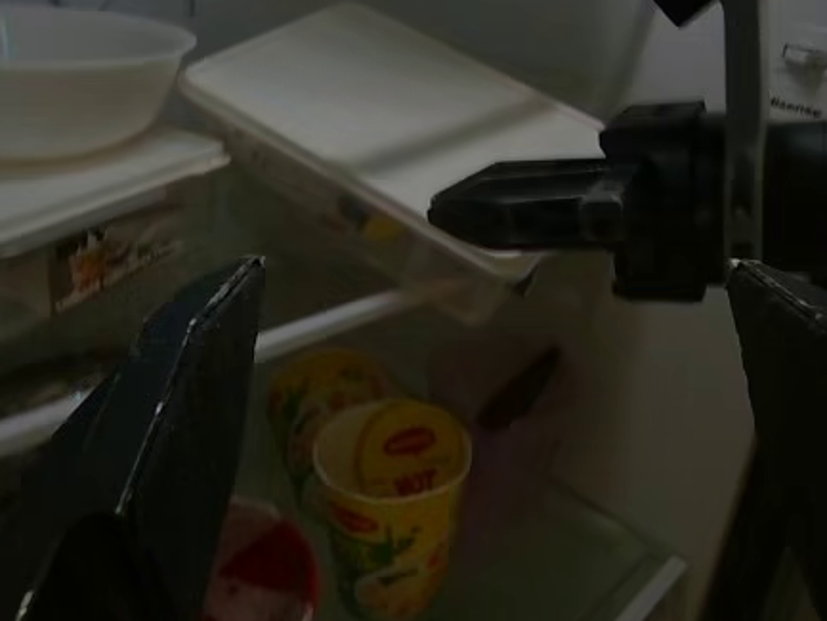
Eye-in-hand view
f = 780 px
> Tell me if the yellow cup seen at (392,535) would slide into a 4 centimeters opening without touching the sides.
nope
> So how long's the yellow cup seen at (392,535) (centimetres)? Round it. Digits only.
12
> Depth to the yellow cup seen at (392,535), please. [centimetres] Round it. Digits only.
40
